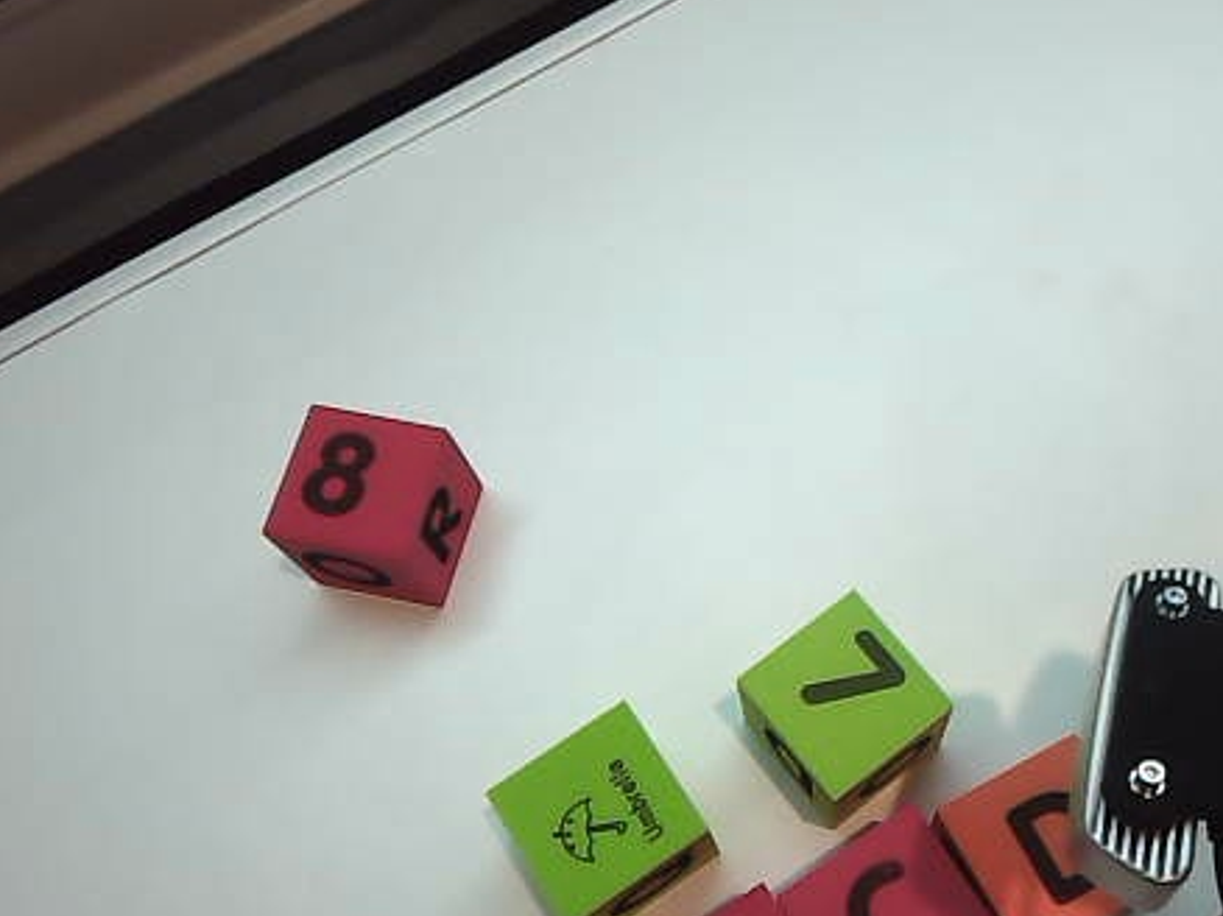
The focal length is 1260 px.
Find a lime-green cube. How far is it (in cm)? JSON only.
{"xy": [844, 705], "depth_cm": 40.0}
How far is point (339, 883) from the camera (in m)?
0.437
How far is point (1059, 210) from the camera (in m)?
0.525
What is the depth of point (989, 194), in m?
0.529
